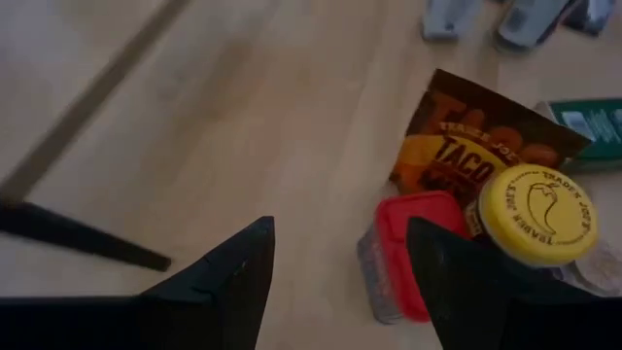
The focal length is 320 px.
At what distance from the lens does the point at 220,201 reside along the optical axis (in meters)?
0.264

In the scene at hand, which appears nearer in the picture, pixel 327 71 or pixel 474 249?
pixel 474 249

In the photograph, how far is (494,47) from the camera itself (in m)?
0.347

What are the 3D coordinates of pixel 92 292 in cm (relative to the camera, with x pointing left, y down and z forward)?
(16.4, 8.5, 23.1)

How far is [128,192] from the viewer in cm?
26.7

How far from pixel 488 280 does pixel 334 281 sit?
182 millimetres

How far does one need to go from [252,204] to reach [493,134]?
0.596ft

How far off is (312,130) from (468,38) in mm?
218

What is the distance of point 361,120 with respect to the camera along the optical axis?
30.3cm

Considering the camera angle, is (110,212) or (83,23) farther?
(110,212)

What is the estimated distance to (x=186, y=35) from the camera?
0.352 meters

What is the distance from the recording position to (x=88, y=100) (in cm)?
13.0

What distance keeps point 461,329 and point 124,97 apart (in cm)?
34.6

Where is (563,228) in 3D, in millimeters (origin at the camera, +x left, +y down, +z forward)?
(-113, 23, 141)

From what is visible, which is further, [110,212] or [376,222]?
[110,212]

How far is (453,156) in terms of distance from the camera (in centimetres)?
19.7

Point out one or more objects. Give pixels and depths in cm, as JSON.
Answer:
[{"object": "yellow-lidded jar", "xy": [537, 214], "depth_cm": 14.4}, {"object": "taco packet", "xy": [465, 147], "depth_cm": 18.7}]

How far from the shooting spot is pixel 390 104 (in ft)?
1.021
